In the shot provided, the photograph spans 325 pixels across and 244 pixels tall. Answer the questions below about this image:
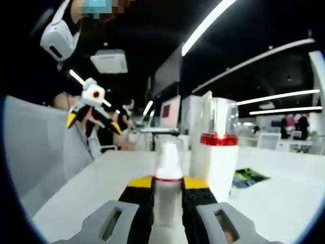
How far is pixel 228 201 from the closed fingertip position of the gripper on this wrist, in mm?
130

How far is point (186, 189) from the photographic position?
0.083 meters

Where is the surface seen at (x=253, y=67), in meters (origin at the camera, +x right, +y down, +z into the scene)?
(2.454, -1.737, 2.066)

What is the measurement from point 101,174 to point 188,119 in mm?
4398

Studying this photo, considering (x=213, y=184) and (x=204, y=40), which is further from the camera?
(x=204, y=40)

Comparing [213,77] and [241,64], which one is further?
[213,77]

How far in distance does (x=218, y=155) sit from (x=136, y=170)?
0.275 m

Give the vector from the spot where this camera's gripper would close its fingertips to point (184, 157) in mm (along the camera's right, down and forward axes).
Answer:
(63, 93, 379)

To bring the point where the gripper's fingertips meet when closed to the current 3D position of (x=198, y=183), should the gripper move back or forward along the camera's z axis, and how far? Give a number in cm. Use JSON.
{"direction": "back", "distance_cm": 3.7}

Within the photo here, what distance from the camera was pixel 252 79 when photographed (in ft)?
8.582

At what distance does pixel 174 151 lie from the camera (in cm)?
9.9

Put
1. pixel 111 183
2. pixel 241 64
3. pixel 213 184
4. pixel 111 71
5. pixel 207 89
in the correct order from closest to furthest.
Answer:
1. pixel 213 184
2. pixel 111 183
3. pixel 241 64
4. pixel 111 71
5. pixel 207 89

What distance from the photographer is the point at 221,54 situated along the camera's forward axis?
2144 millimetres

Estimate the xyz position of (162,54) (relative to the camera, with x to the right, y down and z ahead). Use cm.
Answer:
(-17.3, -193.4, 240.1)

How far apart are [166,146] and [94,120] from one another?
327 millimetres

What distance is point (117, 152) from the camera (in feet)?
1.663

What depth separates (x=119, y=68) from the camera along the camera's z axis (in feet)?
8.005

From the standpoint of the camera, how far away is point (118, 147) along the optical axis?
5.166 feet

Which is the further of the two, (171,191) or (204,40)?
(204,40)

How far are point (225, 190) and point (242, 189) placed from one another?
15.4 centimetres

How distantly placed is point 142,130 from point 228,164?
2.006 feet

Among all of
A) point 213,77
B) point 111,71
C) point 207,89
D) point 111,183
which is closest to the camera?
point 111,183

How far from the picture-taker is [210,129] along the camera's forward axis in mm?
118

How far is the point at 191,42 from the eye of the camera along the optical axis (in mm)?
1581

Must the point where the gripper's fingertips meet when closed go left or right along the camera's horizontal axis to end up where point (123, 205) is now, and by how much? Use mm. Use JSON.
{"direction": "left", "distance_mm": 40}

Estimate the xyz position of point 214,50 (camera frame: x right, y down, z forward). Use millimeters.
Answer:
(1148, -1965, 2073)

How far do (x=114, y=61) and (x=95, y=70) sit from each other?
1475 mm
